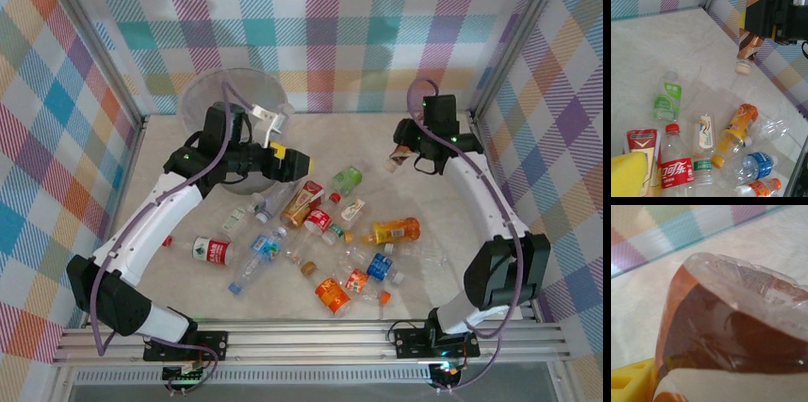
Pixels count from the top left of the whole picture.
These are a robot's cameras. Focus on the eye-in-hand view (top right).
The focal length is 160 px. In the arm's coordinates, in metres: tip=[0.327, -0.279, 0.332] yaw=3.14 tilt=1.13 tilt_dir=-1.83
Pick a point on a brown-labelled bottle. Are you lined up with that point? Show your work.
Brown-labelled bottle: pixel (748, 43)
Where the gripper would land if lowered vertically: (655, 196)
Gap right in the image ≈ 0.084 m
Gap up in the image ≈ 0.240 m
Image right, in the arm's axes = (cos(yaw), sin(yaw)) = (cos(3.14), sin(3.14)) = (-1.000, 0.002)
Image up, in the arm's axes = (-sin(yaw), cos(yaw)) = (-0.002, -1.000)
Move = gap right * image right + gap up * image up = 0.084 * (-1.000, 0.002) + 0.240 * (-0.002, -1.000) = (-0.084, -0.240) m
Goal = tip + move = (0.327, -0.279) + (-0.084, -0.240) = (0.243, -0.519) m
Length of the move = sqrt((-0.084)^2 + (-0.240)^2) = 0.254 m
Lined up (within 0.02 m)? 0.254 >= 0.02, so no
